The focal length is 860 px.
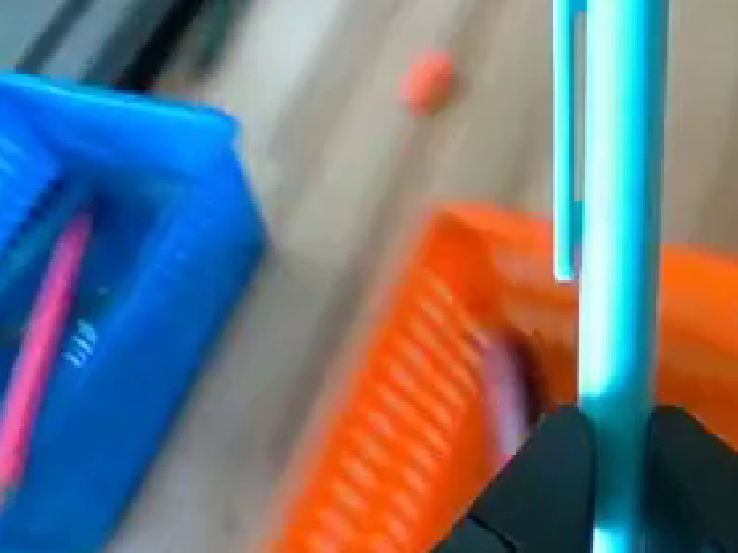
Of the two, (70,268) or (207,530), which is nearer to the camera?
(207,530)

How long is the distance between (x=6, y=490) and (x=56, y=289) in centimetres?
10.0

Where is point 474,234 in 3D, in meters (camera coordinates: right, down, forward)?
(0.030, -0.012, 0.238)

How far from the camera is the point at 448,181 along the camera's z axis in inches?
12.51

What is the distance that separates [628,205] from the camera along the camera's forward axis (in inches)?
3.50

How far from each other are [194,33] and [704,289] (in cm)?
28.3

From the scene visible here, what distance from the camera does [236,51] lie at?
1.298 feet

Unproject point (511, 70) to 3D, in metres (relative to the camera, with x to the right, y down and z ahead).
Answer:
(0.056, -0.081, 0.334)

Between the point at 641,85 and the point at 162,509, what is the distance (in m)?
0.245

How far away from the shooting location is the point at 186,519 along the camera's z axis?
28.7 centimetres

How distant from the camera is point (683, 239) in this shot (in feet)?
0.886

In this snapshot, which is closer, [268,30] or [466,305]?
[466,305]

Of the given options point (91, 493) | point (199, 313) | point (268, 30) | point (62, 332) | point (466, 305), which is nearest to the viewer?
point (466, 305)

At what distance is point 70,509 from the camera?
270mm

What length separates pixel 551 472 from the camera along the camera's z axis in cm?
8.1

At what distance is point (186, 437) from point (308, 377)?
45 millimetres

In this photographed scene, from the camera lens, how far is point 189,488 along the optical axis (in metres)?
0.293

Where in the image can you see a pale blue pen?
(620, 215)
